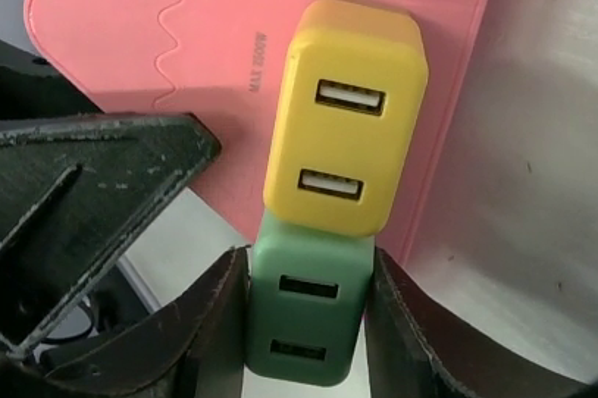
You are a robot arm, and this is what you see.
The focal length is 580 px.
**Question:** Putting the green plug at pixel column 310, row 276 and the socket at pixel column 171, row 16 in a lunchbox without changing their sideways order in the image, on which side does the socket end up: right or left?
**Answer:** Left.

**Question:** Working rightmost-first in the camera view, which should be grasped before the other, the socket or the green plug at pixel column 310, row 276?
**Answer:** The green plug.

